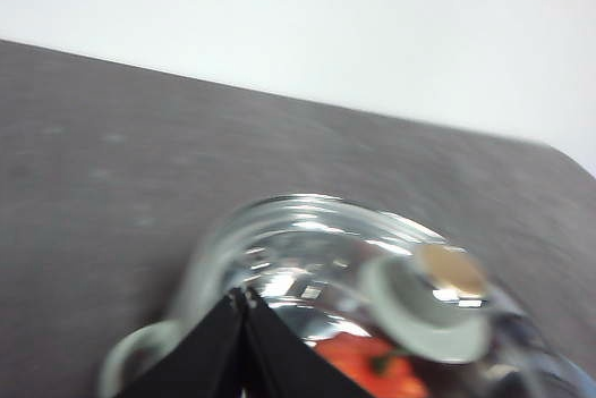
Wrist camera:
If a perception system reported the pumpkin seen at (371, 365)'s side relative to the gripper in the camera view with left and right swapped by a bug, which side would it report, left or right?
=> Left.
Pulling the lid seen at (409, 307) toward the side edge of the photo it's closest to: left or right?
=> Right.
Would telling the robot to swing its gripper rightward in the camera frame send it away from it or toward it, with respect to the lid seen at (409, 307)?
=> Toward it.
